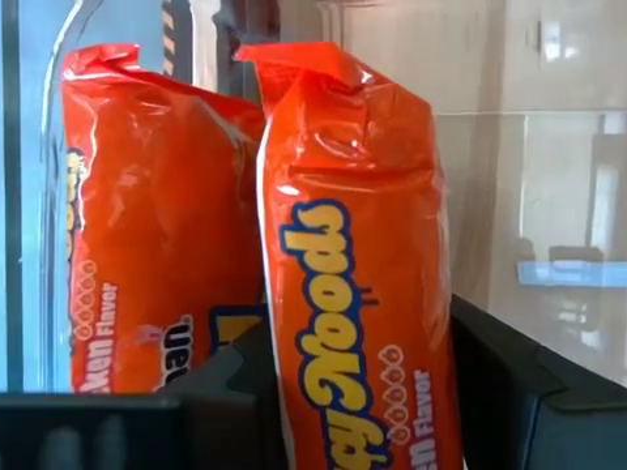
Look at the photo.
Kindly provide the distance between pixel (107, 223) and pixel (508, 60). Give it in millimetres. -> 149
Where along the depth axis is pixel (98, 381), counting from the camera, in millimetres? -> 85
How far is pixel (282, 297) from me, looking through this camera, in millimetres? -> 69
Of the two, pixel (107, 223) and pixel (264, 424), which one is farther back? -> pixel (107, 223)
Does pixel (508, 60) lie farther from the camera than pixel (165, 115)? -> Yep
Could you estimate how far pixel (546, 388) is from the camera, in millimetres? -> 59
